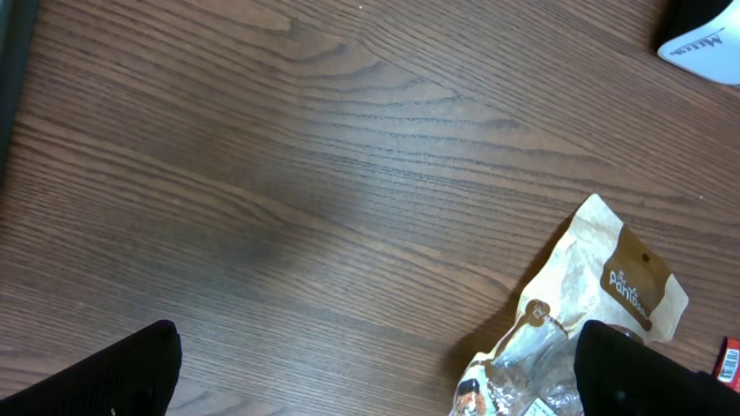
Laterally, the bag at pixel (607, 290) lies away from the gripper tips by 21.2 centimeters right.
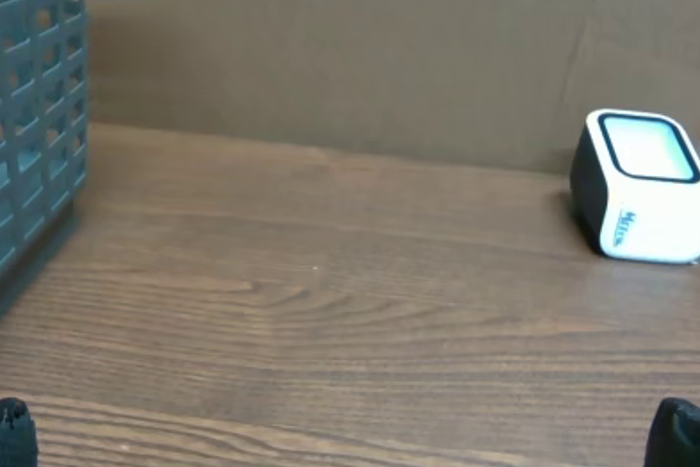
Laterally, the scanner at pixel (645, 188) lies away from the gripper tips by 24.6 centimeters right.
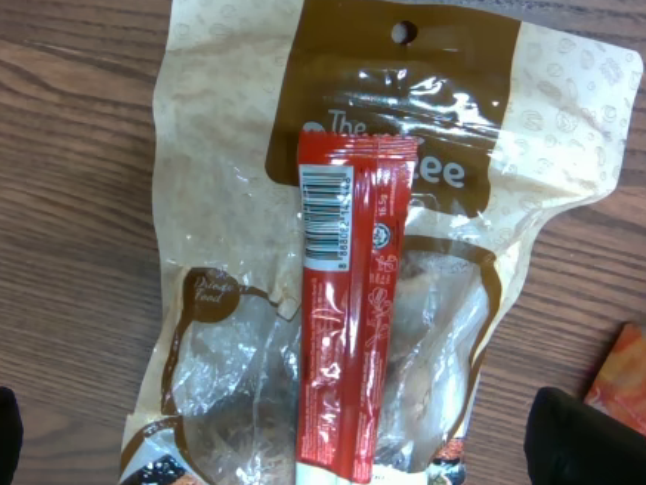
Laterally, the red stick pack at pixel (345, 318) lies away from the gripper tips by 2.6 centimeters right.
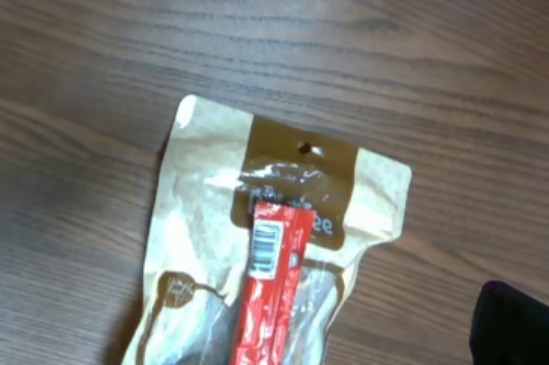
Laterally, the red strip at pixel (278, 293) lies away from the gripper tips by 4.0 centimeters right.
